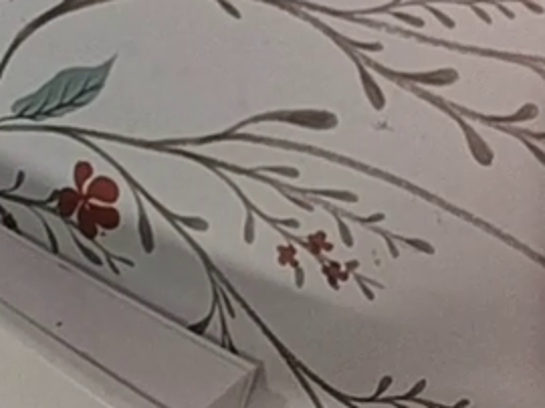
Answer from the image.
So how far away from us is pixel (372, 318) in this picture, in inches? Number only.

4.3

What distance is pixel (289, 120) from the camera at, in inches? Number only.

4.2

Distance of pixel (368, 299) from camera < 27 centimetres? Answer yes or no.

Yes

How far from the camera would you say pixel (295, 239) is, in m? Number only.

0.112

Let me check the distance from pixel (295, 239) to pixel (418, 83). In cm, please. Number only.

3.2

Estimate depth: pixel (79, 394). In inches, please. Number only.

4.1

